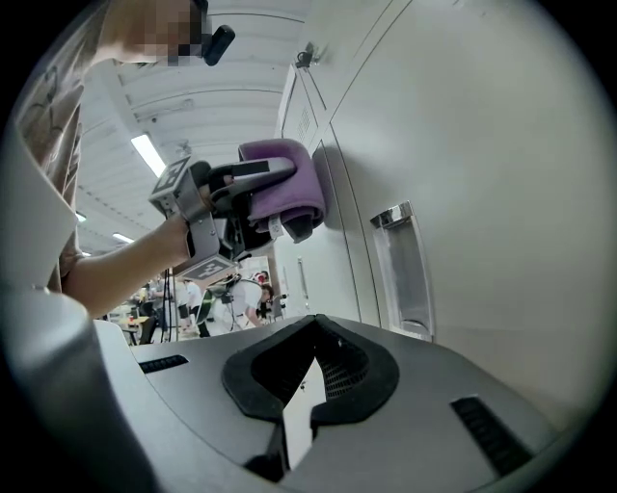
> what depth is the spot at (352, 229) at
152 mm
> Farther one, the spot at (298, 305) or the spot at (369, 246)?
the spot at (298, 305)
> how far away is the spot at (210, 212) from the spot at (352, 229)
154 mm
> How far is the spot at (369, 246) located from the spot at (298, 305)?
390 mm
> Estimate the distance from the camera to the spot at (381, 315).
121 mm
